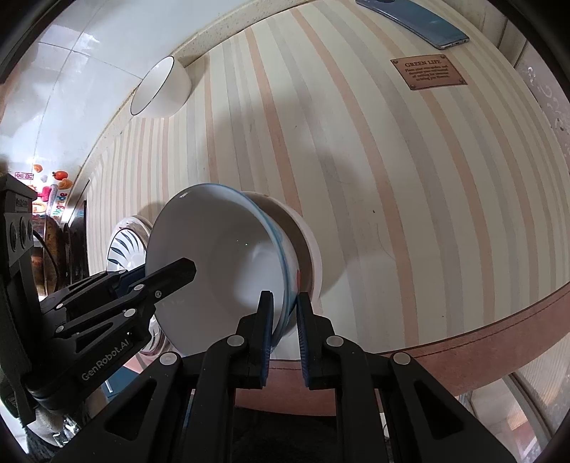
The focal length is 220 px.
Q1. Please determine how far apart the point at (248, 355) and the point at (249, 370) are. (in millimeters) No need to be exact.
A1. 8 mm

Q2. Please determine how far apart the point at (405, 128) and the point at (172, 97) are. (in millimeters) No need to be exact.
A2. 295 mm

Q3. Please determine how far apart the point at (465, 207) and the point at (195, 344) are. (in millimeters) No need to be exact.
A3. 229 mm

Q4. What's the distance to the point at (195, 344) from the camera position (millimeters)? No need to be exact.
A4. 137 mm

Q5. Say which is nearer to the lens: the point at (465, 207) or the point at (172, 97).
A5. The point at (465, 207)

